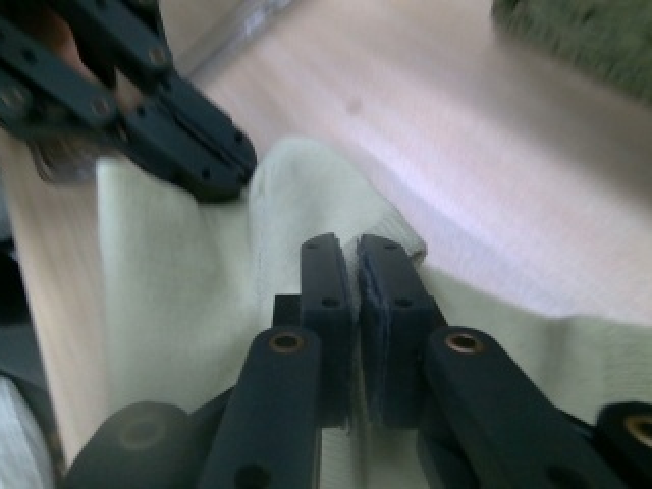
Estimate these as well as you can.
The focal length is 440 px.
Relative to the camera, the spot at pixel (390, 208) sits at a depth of 12 centimeters.
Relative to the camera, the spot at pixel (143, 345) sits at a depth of 12 centimeters.
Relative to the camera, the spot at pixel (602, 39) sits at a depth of 12 centimeters.
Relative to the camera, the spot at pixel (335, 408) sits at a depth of 8 centimeters.
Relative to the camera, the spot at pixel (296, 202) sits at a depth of 12 centimeters.
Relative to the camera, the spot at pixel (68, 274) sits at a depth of 18 centimeters.
